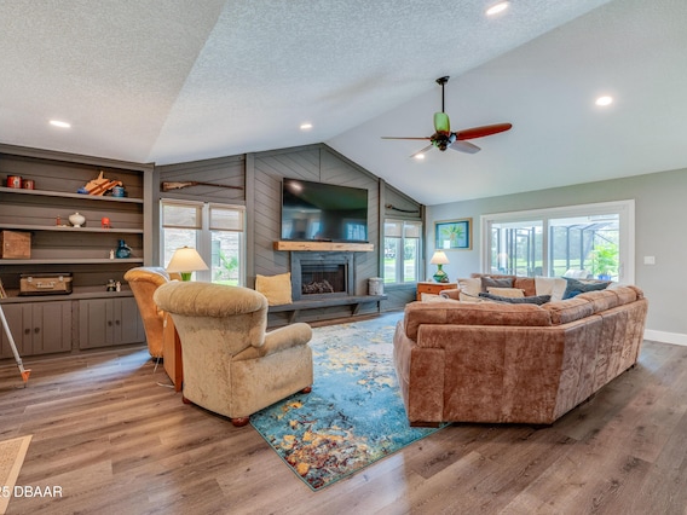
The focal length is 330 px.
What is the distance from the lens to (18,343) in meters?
3.60

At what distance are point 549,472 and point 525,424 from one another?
0.52m

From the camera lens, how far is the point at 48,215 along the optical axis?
404cm

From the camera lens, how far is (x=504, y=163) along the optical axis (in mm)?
5121

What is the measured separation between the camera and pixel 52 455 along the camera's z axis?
203cm

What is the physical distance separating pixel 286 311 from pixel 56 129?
357 cm

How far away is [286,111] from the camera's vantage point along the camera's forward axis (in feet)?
11.8

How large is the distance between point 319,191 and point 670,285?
5416 mm

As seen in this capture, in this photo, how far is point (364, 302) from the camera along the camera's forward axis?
20.6 feet

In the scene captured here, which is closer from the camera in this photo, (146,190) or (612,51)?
(612,51)

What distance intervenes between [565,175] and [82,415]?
6537 millimetres

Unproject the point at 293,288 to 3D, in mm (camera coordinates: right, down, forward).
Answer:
(-850, 527, 5631)

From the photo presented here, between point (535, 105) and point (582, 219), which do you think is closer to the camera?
point (535, 105)

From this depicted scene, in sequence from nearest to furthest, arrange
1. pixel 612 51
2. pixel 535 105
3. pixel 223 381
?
pixel 223 381 < pixel 612 51 < pixel 535 105

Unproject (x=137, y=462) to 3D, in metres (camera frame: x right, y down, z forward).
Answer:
(-1.20, 1.20, 1.95)

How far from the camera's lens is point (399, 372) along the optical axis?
266 cm

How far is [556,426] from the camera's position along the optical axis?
7.56 feet

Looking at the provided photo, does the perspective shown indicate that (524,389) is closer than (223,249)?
Yes

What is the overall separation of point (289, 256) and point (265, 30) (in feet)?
12.9

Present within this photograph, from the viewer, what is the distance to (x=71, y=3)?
61.9 inches

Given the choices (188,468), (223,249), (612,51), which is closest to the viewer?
(188,468)

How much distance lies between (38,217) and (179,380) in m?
2.87

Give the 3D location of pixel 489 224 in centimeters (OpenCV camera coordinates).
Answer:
(292, -67, 644)
